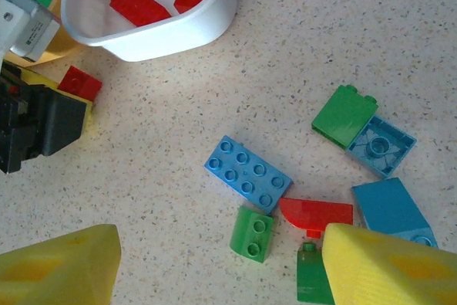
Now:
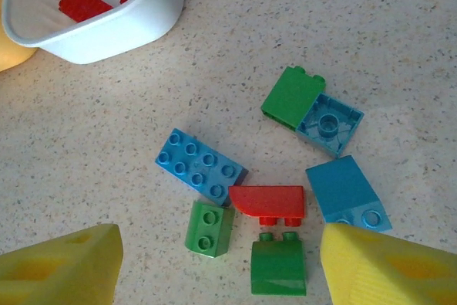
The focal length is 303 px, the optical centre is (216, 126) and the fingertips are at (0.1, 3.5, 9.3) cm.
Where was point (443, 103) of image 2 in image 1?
out of view
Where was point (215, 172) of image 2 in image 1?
[265, 182]
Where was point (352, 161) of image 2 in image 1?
[399, 184]
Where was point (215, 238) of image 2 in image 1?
[263, 246]
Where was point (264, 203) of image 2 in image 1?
[313, 217]
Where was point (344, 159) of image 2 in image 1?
[390, 180]
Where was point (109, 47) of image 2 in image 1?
[161, 49]
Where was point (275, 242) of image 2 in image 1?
[317, 252]
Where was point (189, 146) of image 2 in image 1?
[240, 154]
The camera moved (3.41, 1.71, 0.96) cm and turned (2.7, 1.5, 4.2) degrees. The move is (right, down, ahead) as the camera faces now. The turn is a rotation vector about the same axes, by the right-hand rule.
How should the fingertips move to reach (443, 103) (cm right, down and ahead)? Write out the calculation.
In image 1: out of view, so can't triangulate
Depth by eye ≈ 19.9 cm
Right of the camera ≈ 15.2 cm
Down from the camera ≈ -1.6 cm
From the fingertips = (right, down, depth) - fingertips = (15.2, -1.6, 19.9) - (0.1, 3.5, 9.3) = (15.1, -5.1, 10.6) cm
Between the fingers? no
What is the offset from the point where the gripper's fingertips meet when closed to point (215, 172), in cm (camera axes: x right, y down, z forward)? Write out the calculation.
In image 1: (265, 182)
Lens distortion: small
Corrected for the turn = (265, 182) rotated by (-2.7, -1.5, -4.2) degrees = (262, 193)
Shift in x = 262 - 215 = 47 px
Pixels from centre = 262 - 216 = 46 px
Depth = (focal length * move right - pixels from centre * move ahead) / shift = (303 * 3.41 - 46 * 0.96) / 47 = (1033.23 - 44.16) / 47 = 989.07 / 47 = 21.0 cm
Right of the camera = (x - centre x) * depth / focal length = (215 - 216) * 21.0 / 303 = -0.1 cm
Down from the camera = (y - centre y) * depth / focal length = (172 - 126) * 21.0 / 303 = 3.2 cm
From the fingertips = (right, down, depth) - fingertips = (-0.1, 3.2, 21.0) - (0.1, 3.5, 9.3) = (-0.2, -0.3, 11.7) cm
Between the fingers? no
